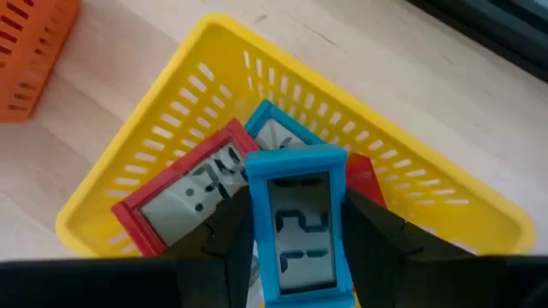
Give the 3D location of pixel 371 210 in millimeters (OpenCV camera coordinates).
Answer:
(29, 17, 81)

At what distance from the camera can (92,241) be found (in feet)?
0.373

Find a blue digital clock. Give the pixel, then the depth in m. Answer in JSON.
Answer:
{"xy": [298, 224], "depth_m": 0.098}

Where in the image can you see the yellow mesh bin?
(154, 146)

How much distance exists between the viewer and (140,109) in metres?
0.113

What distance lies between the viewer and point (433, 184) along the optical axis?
120 millimetres

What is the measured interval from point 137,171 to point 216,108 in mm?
51

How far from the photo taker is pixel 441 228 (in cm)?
13.3

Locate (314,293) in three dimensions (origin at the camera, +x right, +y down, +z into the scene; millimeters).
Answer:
(15, 51, 101)

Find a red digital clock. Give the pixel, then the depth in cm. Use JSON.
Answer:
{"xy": [185, 197], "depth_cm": 11.5}

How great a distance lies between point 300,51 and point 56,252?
7.63 inches

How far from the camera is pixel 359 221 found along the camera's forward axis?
81mm

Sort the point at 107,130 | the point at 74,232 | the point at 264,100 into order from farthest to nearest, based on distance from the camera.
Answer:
1. the point at 107,130
2. the point at 264,100
3. the point at 74,232

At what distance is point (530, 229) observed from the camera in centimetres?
10.0

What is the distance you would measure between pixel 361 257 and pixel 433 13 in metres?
0.156

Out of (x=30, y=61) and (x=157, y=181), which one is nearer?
(x=157, y=181)

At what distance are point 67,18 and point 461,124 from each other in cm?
24.6

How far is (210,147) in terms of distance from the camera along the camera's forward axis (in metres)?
0.116

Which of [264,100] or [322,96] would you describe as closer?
[322,96]

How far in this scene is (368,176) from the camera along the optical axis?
0.420ft
